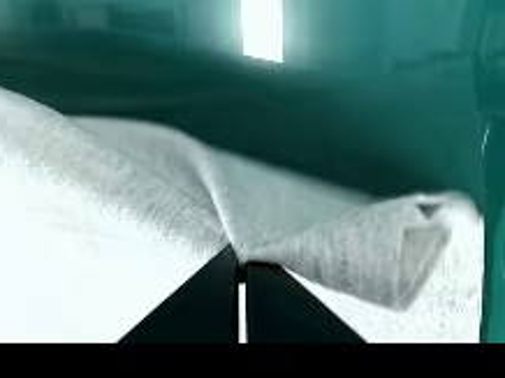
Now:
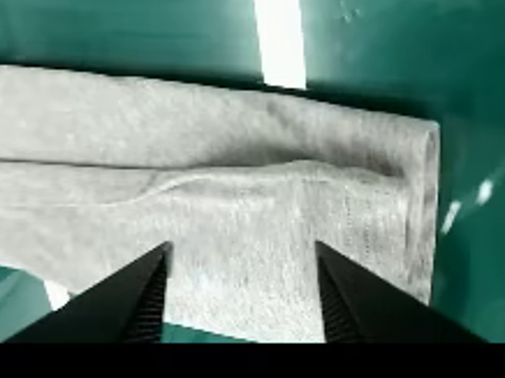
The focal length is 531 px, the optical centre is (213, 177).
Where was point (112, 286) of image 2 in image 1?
on the gripper
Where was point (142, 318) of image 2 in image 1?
on the gripper
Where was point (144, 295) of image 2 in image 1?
on the gripper
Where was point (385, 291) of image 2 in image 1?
on the gripper
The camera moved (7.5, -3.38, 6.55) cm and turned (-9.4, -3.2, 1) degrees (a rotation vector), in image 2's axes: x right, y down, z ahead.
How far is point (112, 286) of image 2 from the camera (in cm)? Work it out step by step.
In image 1: it moves with the camera, so can't triangulate
Estimated depth ≈ 13.3 cm
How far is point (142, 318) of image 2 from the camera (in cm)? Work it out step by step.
In image 1: it moves with the camera, so can't triangulate
Estimated depth ≈ 13.6 cm
